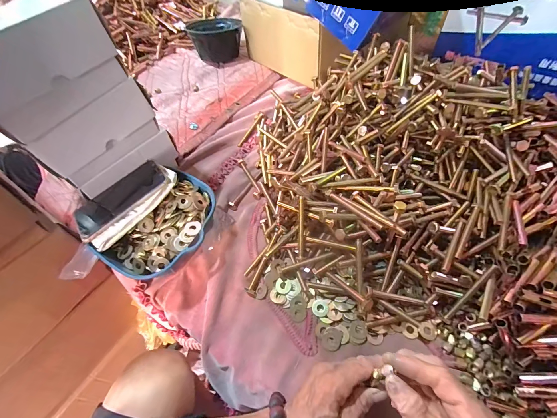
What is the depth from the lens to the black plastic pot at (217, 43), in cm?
81.5
